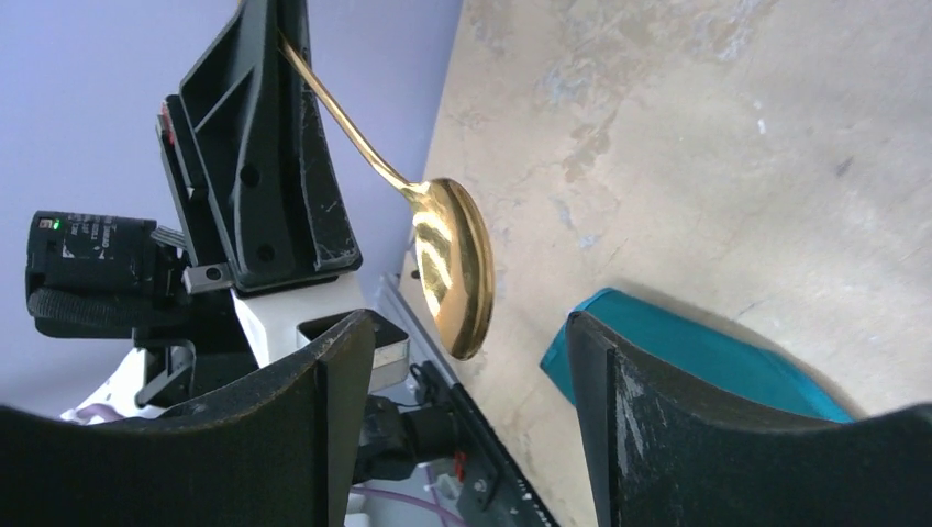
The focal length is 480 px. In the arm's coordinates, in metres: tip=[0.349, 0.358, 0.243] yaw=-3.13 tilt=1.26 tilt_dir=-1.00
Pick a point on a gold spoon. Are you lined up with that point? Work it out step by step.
Gold spoon: pixel (451, 233)
Going straight down, the gripper lands at: (815, 306)
Error right in the image ~ 0.011 m, ignoring height (the point only appears left of the landing spot because of the viewpoint)
Error up in the image ~ 0.026 m
Image right, in the arm's axes = (cos(yaw), sin(yaw)) = (cos(-3.13), sin(-3.13)) = (-1.000, -0.012)
Image up, in the arm's axes = (-sin(yaw), cos(yaw)) = (0.012, -1.000)
Move = error right * image right + error up * image up = 0.011 * (-1.000, -0.012) + 0.026 * (0.012, -1.000) = (-0.011, -0.026) m
New position = tip + move = (0.349, 0.358) + (-0.011, -0.026) = (0.338, 0.332) m
Length of the move = sqrt((-0.011)**2 + (-0.026)**2) = 0.028 m
Lined up (within 0.02 m)? 0.028 >= 0.02, so no
